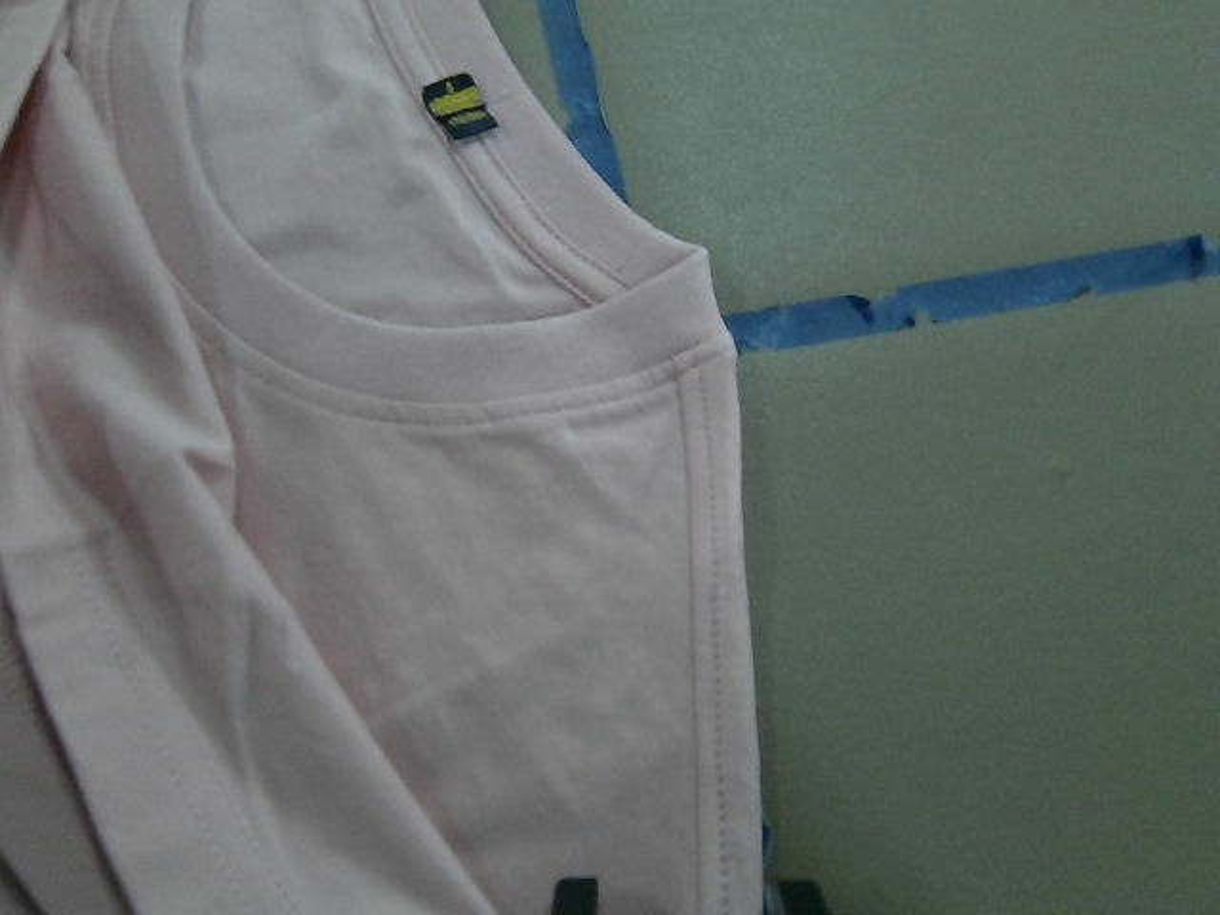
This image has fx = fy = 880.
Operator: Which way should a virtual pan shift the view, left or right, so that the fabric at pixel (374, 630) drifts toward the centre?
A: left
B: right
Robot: A
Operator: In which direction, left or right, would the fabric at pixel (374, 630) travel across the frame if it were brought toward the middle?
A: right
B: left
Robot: A
